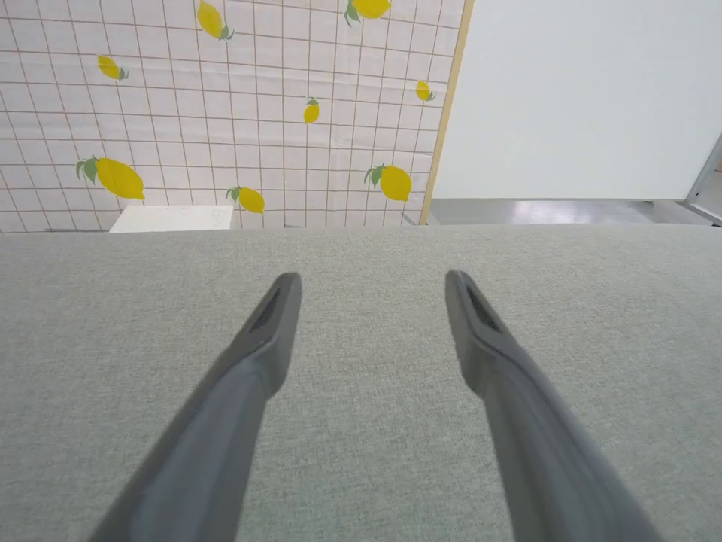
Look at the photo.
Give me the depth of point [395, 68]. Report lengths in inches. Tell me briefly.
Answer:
Relative to the camera, point [395, 68] sits at a depth of 28.4 in.
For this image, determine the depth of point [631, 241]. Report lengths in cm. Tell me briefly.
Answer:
Along the camera's viewing axis, point [631, 241] is 40.7 cm out.
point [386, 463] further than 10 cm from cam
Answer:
yes
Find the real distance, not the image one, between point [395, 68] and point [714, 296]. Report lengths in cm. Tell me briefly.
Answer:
The distance of point [395, 68] from point [714, 296] is about 63.8 cm.
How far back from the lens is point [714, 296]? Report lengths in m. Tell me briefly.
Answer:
The z-distance from the camera to point [714, 296] is 0.317 m.
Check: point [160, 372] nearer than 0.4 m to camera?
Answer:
yes
